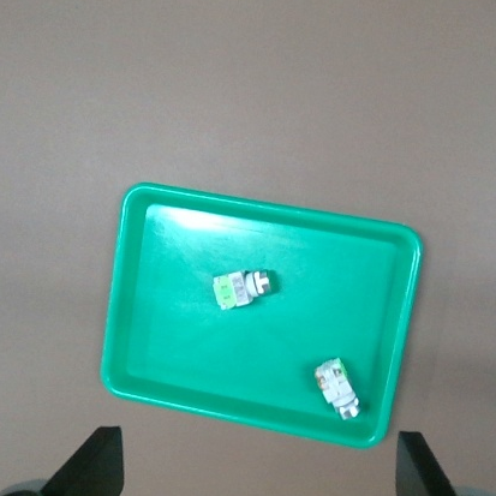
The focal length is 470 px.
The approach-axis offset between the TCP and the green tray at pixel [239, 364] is 0.384 m.
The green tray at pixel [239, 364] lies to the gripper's left.
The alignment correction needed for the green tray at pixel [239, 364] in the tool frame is 0.050 m to the left and 0.069 m down.
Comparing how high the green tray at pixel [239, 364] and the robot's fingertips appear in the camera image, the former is higher.
